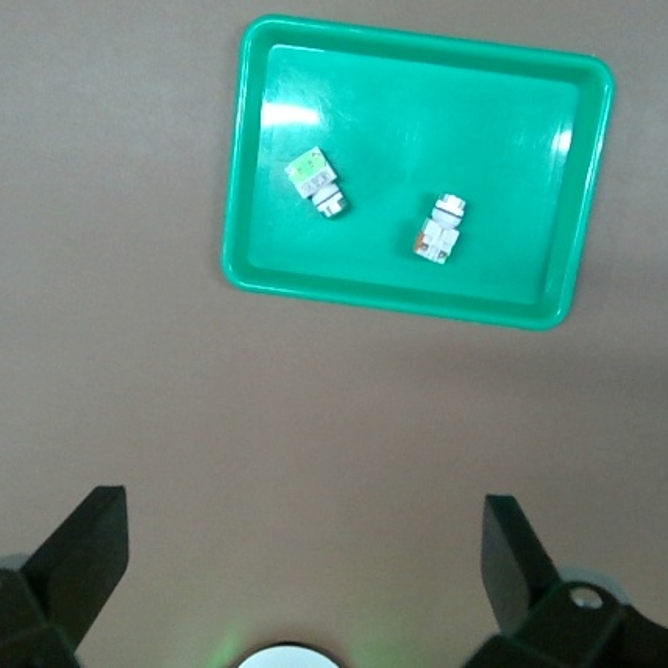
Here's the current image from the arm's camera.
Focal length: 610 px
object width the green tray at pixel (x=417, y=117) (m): 0.333
